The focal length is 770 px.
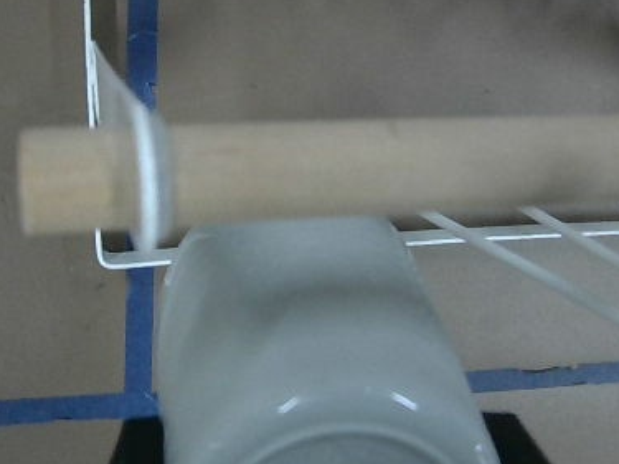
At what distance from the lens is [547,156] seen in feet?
0.350

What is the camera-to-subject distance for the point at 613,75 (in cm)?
30.8

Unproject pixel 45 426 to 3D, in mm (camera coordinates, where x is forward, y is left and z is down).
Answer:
(282, 97, 71)

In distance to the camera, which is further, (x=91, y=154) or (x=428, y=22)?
(x=428, y=22)

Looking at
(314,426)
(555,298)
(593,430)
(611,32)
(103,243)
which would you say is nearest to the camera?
(314,426)

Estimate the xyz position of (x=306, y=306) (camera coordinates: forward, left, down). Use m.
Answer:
(0.138, 0.001, 0.013)

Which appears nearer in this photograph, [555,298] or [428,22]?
[428,22]

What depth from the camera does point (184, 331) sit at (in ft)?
0.488

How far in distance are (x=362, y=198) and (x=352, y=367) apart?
3.7 cm

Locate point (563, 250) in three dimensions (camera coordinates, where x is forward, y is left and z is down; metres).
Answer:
(0.324, -0.104, 0.007)

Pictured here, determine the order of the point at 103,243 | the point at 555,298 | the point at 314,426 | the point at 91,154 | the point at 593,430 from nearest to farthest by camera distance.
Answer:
the point at 91,154 < the point at 314,426 < the point at 103,243 < the point at 555,298 < the point at 593,430

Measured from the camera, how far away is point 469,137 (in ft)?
0.342

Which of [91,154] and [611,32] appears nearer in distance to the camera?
[91,154]

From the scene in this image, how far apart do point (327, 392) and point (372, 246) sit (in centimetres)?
4.3

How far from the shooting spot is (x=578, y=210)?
12.52 inches

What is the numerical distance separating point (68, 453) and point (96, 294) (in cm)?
6.3

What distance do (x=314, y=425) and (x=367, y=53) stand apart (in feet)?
0.602

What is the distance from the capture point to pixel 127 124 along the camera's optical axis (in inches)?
3.63

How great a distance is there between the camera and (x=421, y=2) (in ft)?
0.910

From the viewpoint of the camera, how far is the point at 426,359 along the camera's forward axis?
0.135 metres

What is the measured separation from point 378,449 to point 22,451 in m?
0.202

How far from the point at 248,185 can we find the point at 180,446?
5.6 cm

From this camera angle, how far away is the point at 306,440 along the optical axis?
0.121 meters
